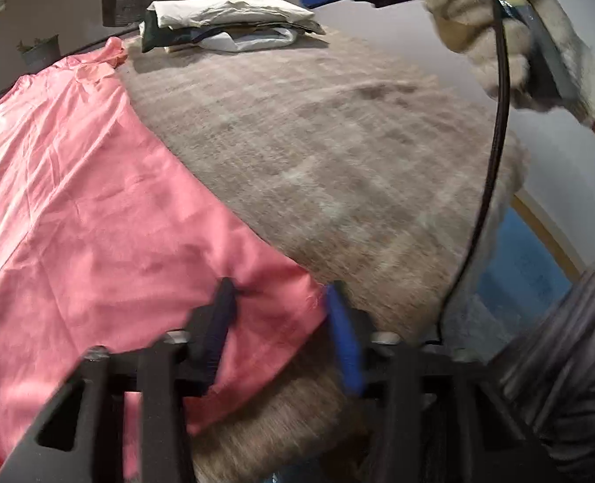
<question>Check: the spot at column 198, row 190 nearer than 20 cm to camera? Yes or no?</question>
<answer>Yes.</answer>
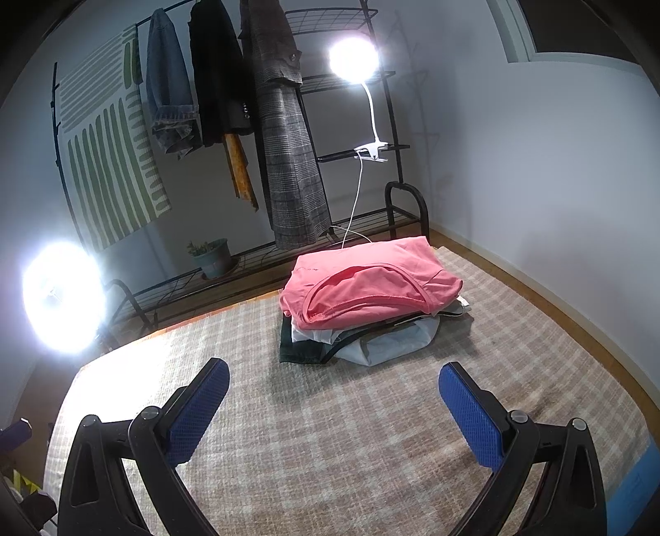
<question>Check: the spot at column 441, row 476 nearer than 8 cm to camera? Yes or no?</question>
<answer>No.</answer>
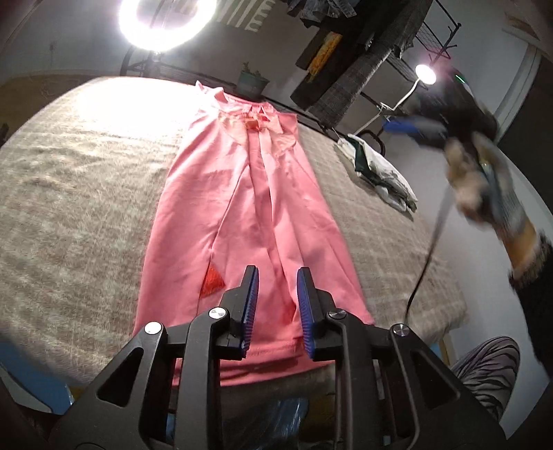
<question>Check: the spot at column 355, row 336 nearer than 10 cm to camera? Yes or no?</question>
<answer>Yes.</answer>
